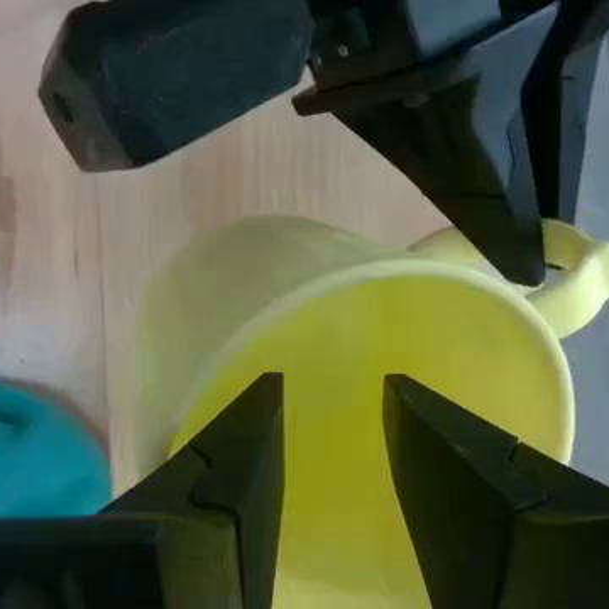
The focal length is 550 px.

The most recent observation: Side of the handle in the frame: right.
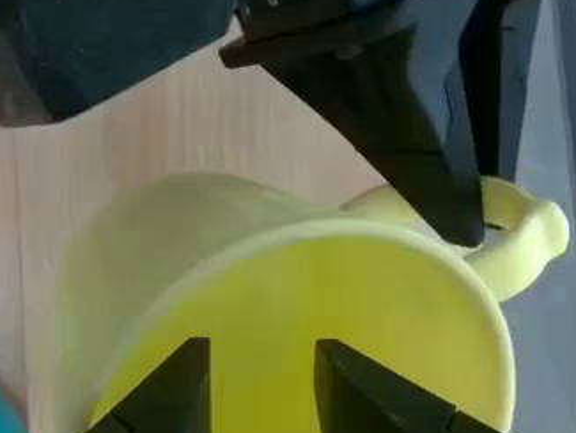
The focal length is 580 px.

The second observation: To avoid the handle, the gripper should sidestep left.
